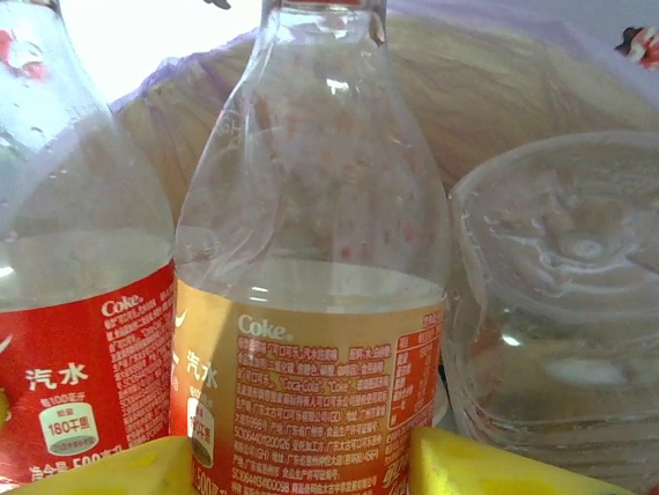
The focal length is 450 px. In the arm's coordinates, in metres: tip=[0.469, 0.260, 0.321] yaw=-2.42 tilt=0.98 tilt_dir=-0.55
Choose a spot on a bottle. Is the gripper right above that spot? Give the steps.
Bottle: pixel (284, 409)
Where the gripper would land: (300, 454)
Gap right in the image ≈ 0.005 m, after correcting for the viewing angle (in raw pixels, the point is left of the landing spot)
Gap up in the image ≈ 0.005 m
Image right, in the arm's axes = (cos(yaw), sin(yaw)) = (cos(-2.42), sin(-2.42)) = (-0.751, -0.661)
Image up, in the arm's axes = (-sin(yaw), cos(yaw)) = (0.661, -0.751)
Move = gap right · image right + gap up · image up = 0.005 · (-0.751, -0.661) + 0.005 · (0.661, -0.751) = (0.000, -0.007) m
Target = tip + move = (0.469, 0.260) + (0.000, -0.007) = (0.469, 0.253) m
Distance to move = √(0.000² + (-0.007)²) = 0.007 m
Lined up (within 0.02 m)? 0.007 < 0.02, so yes
